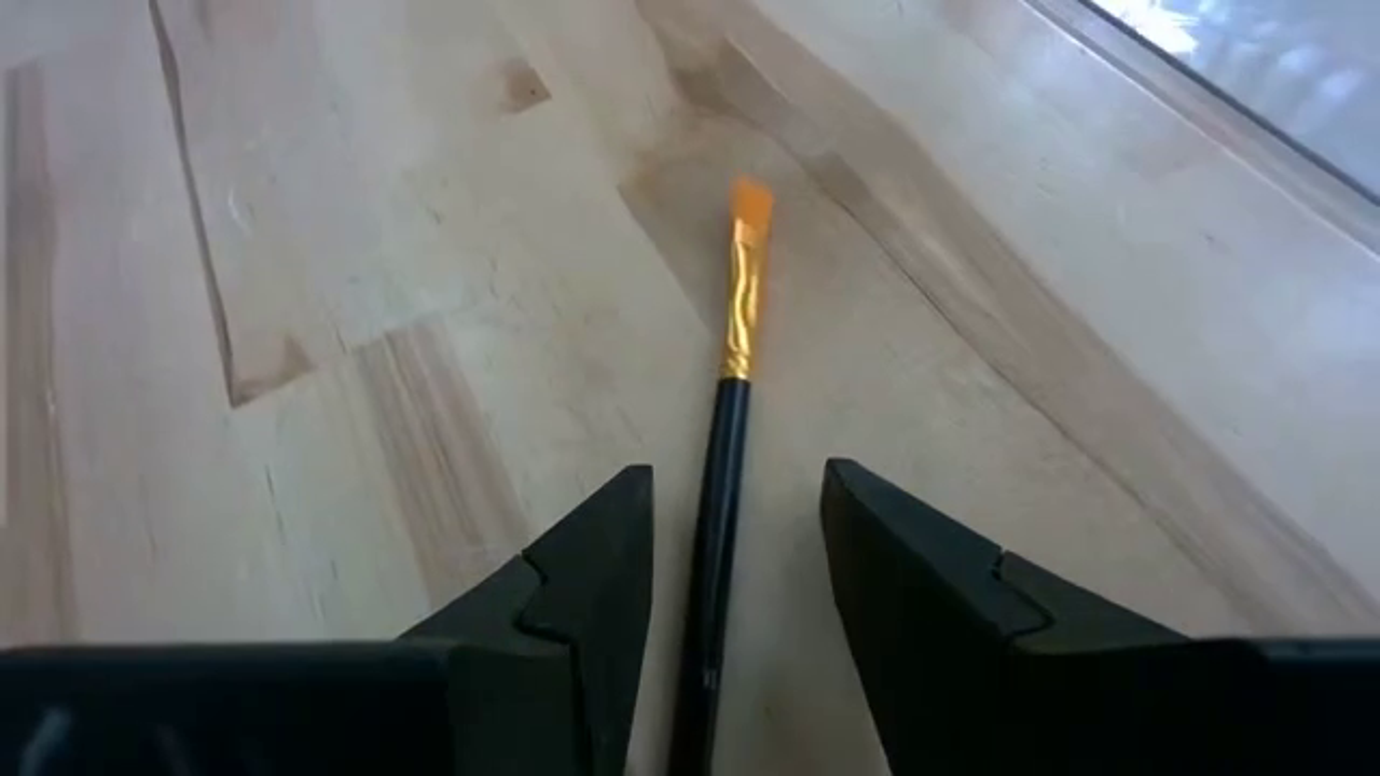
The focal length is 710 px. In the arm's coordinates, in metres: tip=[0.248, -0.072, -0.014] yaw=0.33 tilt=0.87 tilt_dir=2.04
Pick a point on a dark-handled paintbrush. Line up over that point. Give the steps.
Dark-handled paintbrush: at (725, 458)
Where the gripper would land: (758, 517)
Offset right in the image ≈ -0.004 m
Offset up in the image ≈ 0.009 m
Image right, in the arm's axes = (cos(yaw), sin(yaw)) = (cos(0.33), sin(0.33)) = (0.946, 0.324)
Image up, in the arm's axes = (-sin(yaw), cos(yaw)) = (-0.324, 0.946)
Move = offset right × image right + offset up × image up = -0.004 × (0.946, 0.324) + 0.009 × (-0.324, 0.946) = (-0.007, 0.007) m
Goal = tip + move = (0.248, -0.072) + (-0.007, 0.007) = (0.241, -0.065) m
Length of the move = √((-0.007)² + 0.007²) = 0.010 m
Lined up already (within 0.02 m)? 0.010 < 0.02, so yes
